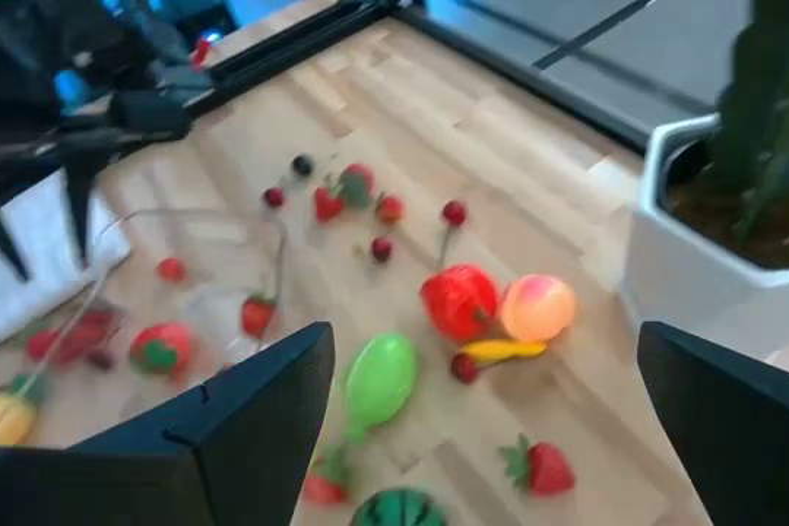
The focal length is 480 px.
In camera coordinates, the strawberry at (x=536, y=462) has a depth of three hundred nine millimetres.
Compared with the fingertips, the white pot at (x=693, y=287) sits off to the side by one hundred twenty-seven millimetres to the right.
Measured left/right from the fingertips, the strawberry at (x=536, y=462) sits forty-two millimetres to the right.
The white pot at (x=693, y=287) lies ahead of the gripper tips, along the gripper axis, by one hundred fifty-five millimetres.
